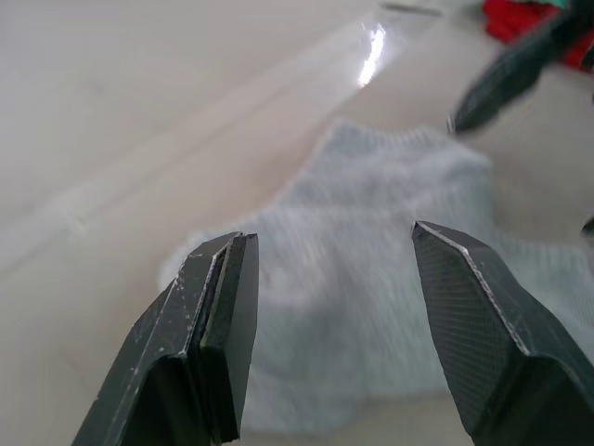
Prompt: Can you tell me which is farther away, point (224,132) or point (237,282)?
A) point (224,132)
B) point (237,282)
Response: A) point (224,132)

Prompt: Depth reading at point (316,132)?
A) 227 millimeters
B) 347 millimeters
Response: A) 227 millimeters

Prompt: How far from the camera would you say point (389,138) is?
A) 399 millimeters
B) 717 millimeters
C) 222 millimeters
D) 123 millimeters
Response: C) 222 millimeters

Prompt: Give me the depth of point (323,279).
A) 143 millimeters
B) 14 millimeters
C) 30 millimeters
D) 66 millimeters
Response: A) 143 millimeters

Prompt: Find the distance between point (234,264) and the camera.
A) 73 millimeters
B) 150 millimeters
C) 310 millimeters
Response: A) 73 millimeters

